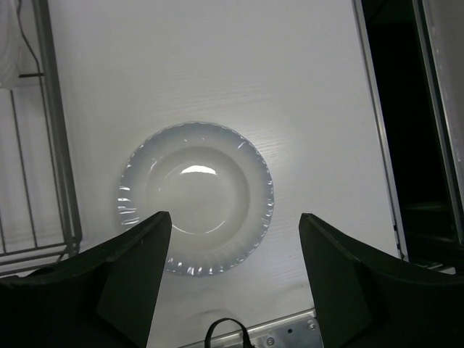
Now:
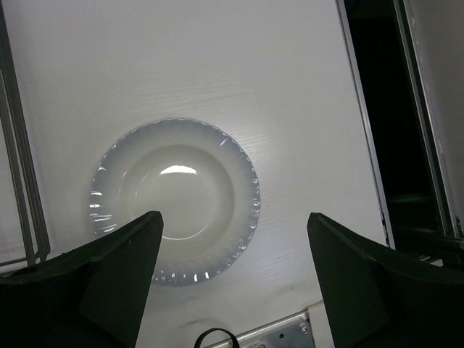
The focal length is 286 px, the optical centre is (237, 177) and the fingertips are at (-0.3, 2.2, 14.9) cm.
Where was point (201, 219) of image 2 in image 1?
[218, 216]
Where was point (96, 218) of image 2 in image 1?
[124, 211]
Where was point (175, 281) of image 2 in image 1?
[191, 273]
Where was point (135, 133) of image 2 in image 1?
[161, 135]
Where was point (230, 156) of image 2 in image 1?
[247, 158]
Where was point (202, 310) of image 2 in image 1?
[216, 301]
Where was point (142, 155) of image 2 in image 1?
[166, 155]
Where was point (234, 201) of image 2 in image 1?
[249, 201]
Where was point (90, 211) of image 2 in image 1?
[118, 204]
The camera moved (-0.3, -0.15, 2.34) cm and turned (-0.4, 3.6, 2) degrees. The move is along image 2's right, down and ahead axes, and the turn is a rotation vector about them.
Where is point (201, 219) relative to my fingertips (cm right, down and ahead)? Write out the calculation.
Same point in image 1: (218, 216)
Lens distortion: small
Corrected for the turn = (218, 216) rotated by (0.4, -3.6, -2) degrees = (201, 215)
Disparity in y = 215 - 219 = -4 px, too small to triangulate
Depth by eye ≈ 34.5 cm
Right of the camera = (x - centre x) * depth / focal length = (201 - 237) * 34.5 / 286 = -4.3 cm
Down from the camera = (y - centre y) * depth / focal length = (219 - 177) * 34.5 / 286 = 5.1 cm
From the fingertips = (right, down, depth) - fingertips = (-4.3, 5.1, 34.5) - (-0.3, 2.2, 14.9) = (-4.0, 2.9, 19.6) cm
Between the fingers? no
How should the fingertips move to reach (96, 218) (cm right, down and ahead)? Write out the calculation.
Same point in image 1: (124, 211)
Lens distortion: small
Corrected for the turn = (124, 211) rotated by (0.4, -3.6, -2) degrees = (104, 214)
Disparity in x = 104 - 96 = 8 px, too small to triangulate
Depth by eye ≈ 29.9 cm
Right of the camera = (x - centre x) * depth / focal length = (96 - 237) * 29.9 / 286 = -14.7 cm
Down from the camera = (y - centre y) * depth / focal length = (218 - 177) * 29.9 / 286 = 4.3 cm
From the fingertips = (right, down, depth) - fingertips = (-14.7, 4.3, 29.9) - (-0.3, 2.2, 14.9) = (-14.4, 2.1, 15.0) cm
Between the fingers? no
